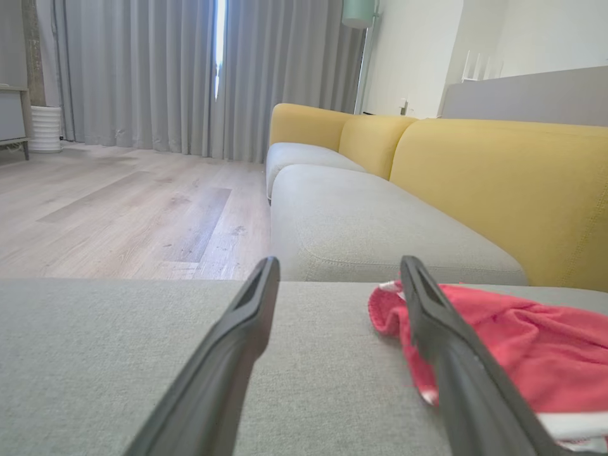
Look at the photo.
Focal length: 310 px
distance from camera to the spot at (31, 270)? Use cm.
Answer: 103.7 cm
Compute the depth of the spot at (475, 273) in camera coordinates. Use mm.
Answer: 626 mm
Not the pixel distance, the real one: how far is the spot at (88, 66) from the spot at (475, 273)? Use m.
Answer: 3.820 m
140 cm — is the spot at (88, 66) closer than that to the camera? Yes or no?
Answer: no
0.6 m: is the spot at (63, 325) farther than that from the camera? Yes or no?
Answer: no
